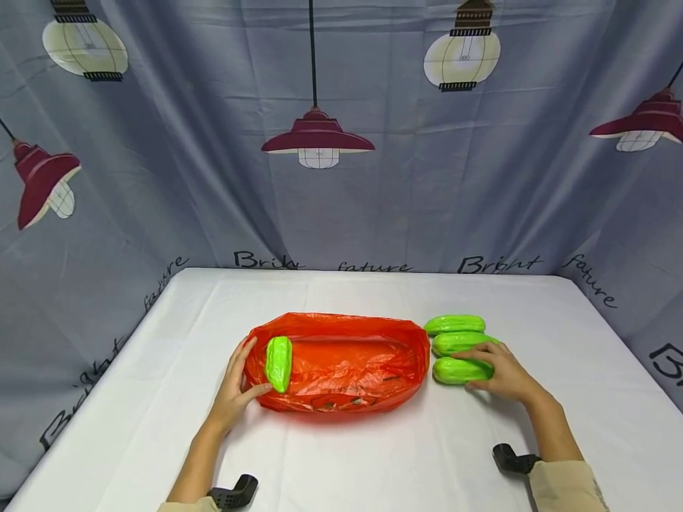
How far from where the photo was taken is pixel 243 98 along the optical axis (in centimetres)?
55.1

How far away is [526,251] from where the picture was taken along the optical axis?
0.80m

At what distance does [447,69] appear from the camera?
1.756 feet

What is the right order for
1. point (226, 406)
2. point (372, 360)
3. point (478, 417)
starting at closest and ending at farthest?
point (226, 406)
point (478, 417)
point (372, 360)

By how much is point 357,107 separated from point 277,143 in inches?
6.13

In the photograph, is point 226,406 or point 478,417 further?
point 478,417

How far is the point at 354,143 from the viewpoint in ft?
1.99

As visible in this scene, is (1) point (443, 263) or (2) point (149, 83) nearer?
(2) point (149, 83)

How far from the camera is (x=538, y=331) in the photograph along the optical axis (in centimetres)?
69.8

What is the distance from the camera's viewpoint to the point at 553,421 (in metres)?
0.45

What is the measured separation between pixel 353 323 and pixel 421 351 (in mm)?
130

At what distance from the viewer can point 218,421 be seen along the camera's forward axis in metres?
0.48

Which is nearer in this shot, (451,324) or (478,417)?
(478,417)

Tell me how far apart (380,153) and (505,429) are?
559 mm

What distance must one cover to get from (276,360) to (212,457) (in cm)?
17.3

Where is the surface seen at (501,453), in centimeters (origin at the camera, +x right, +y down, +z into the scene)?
(22.8, 31.0, 47.0)

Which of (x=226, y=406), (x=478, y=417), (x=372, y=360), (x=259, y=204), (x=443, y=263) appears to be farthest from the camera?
(x=443, y=263)

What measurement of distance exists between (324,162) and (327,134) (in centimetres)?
5.8

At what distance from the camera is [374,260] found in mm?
835

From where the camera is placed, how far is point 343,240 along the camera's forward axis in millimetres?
786

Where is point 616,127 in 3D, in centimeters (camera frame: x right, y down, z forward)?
(50.6, -26.2, 60.7)

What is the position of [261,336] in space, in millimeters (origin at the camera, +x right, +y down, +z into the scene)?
(-142, 159, 599)

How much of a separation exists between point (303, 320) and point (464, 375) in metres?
0.30
